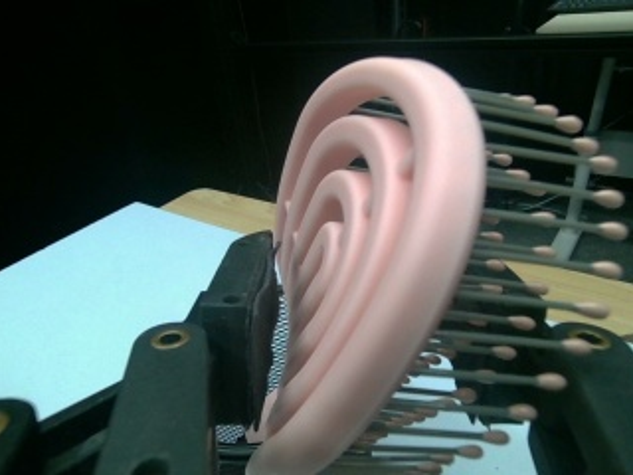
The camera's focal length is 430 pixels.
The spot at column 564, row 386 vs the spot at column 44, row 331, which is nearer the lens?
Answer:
The spot at column 564, row 386
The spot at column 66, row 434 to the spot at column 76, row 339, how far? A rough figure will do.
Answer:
Approximately 33 cm
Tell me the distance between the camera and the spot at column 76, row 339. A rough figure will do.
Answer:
Approximately 34 cm
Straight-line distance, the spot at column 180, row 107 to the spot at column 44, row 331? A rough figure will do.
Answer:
Approximately 107 cm
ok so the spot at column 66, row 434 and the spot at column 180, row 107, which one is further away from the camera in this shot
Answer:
The spot at column 180, row 107
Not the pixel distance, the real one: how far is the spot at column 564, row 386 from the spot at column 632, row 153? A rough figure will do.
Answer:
Approximately 161 cm
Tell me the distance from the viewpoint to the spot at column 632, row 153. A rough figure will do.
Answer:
Approximately 133 cm
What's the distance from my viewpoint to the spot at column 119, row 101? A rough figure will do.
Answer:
Approximately 117 cm
